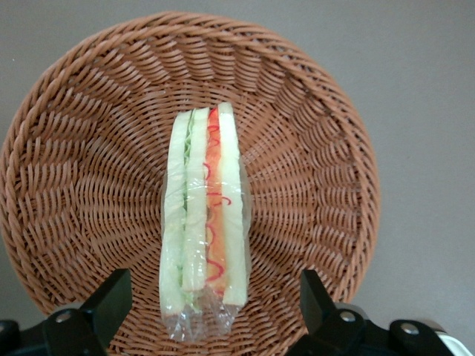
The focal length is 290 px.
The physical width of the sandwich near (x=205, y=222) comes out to 5.4 centimetres.
